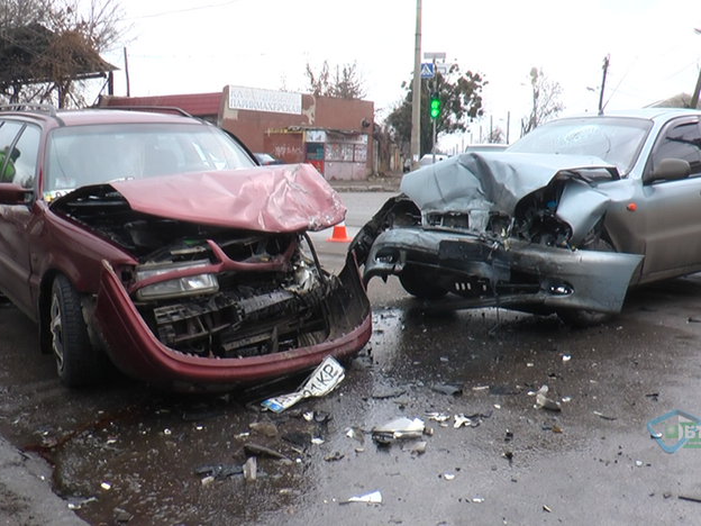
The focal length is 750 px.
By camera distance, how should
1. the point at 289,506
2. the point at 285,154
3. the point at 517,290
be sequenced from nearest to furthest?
1. the point at 289,506
2. the point at 517,290
3. the point at 285,154

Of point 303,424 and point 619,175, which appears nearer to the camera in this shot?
point 303,424

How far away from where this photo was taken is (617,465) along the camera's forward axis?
11.4 feet

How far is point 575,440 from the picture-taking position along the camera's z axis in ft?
12.3

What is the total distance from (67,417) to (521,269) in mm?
3121

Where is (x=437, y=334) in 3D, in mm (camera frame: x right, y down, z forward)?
(667, 547, 5780)

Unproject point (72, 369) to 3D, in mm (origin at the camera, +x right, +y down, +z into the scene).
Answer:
(-1586, 605, 4303)

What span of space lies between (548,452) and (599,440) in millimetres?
325

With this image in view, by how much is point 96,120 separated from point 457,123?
55907 mm

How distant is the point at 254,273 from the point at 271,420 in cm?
89

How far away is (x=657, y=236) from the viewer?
5860mm

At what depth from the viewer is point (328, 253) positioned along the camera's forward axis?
959 cm

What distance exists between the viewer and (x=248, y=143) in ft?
128

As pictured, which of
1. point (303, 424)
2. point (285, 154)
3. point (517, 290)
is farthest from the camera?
point (285, 154)

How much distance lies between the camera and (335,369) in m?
4.43

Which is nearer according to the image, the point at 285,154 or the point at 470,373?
the point at 470,373

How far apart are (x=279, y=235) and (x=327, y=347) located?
74 centimetres

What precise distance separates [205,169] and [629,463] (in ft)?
11.2

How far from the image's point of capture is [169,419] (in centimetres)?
404

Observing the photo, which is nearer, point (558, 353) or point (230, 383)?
point (230, 383)

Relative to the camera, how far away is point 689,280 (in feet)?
26.2

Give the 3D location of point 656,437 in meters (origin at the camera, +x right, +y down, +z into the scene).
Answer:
(1.54, 0.88, 3.78)

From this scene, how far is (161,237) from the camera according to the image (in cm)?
435
